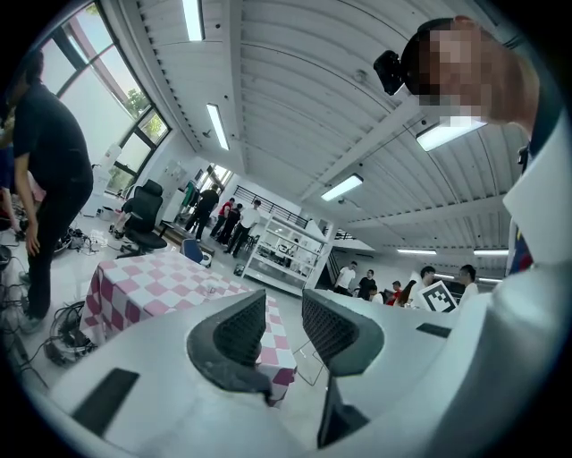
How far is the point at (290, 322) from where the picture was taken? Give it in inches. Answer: The camera is 93.1 inches from the point at (290, 322).
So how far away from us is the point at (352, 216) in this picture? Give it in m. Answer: Roughly 4.026 meters from the viewpoint.
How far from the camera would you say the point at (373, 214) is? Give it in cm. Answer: Its depth is about 330.3 centimeters.
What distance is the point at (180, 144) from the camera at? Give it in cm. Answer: 296.6 centimeters from the camera.
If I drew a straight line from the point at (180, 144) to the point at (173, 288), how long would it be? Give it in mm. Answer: Estimated: 4416 millimeters.
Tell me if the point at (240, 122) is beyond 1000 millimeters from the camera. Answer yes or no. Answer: yes
